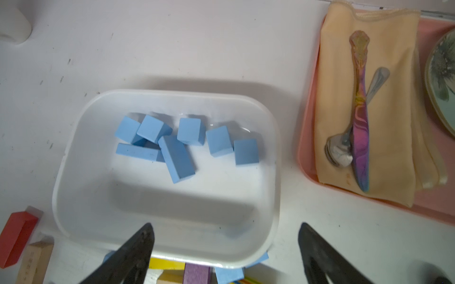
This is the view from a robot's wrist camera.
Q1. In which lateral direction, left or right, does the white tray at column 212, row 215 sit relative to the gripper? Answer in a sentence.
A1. With the gripper as reference, the white tray at column 212, row 215 sits to the left.

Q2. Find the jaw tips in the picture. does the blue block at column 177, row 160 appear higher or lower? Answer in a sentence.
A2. In the picture, the blue block at column 177, row 160 appears higher than the jaw tips.

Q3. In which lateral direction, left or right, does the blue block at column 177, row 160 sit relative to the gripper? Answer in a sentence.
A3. With the gripper as reference, the blue block at column 177, row 160 sits to the left.

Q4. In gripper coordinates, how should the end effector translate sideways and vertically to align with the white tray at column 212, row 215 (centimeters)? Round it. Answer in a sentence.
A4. In the gripper's own frame, pointing the fingers straight at the white tray at column 212, row 215 calls for a shift of 2 centimeters to the left and 9 centimeters down.

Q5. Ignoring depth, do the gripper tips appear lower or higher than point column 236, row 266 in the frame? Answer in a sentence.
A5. In the frame, the gripper tips appear higher than point column 236, row 266.

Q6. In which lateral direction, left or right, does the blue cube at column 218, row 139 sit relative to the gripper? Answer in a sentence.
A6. With the gripper as reference, the blue cube at column 218, row 139 sits to the left.

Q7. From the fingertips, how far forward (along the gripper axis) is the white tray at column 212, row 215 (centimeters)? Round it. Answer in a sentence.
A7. Along the gripper's pointing direction, the white tray at column 212, row 215 lies ahead of the fingertips by 9 centimeters.

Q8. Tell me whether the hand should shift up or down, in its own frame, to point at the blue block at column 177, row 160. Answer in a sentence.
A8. For pointing at the blue block at column 177, row 160, the required vertical shift in the end effector's frame is down.

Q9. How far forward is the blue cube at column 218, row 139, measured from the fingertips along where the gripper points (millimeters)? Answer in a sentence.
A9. Along the gripper's pointing direction, the blue cube at column 218, row 139 lies ahead of the fingertips by 125 millimeters.

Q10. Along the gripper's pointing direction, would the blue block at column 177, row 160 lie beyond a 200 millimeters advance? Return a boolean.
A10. False

